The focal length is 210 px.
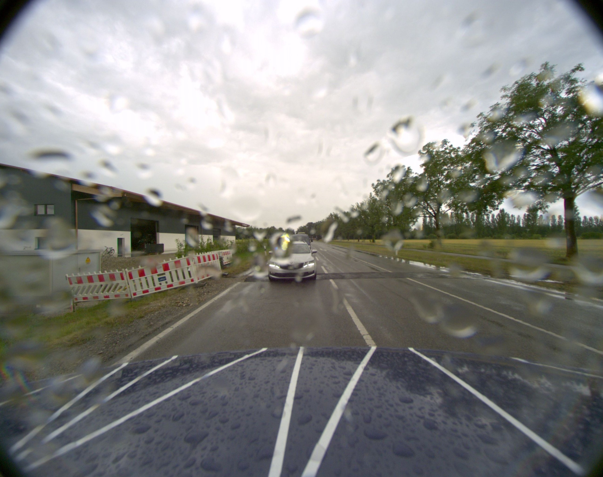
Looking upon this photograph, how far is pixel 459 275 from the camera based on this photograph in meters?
9.18

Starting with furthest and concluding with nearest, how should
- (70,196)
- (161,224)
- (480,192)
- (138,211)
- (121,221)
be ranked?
(161,224) > (138,211) > (121,221) > (70,196) > (480,192)

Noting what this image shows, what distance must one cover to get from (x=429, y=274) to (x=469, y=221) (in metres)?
23.7

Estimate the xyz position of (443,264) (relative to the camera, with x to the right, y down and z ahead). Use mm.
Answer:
(8866, 1485, 13371)

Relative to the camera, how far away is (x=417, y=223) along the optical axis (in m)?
33.1

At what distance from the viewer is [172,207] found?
3490cm

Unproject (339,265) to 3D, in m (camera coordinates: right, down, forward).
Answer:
(2.13, 1.45, 12.27)

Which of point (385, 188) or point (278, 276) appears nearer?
point (278, 276)

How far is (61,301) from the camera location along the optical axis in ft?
26.1

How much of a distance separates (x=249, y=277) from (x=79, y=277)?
6.80 m

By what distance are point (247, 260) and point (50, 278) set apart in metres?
11.4

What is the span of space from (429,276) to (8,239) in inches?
1496

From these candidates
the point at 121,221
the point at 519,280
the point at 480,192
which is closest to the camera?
the point at 519,280

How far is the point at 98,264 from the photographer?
31.0 ft

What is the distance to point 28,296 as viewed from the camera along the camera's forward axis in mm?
7574

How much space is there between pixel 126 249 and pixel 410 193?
123ft

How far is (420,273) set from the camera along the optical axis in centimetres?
967

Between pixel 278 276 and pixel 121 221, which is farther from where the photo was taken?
pixel 121 221

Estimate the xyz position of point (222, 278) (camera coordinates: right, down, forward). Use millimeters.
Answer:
(-3387, 1577, 8985)

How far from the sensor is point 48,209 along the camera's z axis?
2196cm

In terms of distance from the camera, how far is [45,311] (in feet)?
24.9

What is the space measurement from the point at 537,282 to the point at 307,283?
879 centimetres

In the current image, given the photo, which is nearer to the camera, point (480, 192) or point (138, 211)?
point (480, 192)
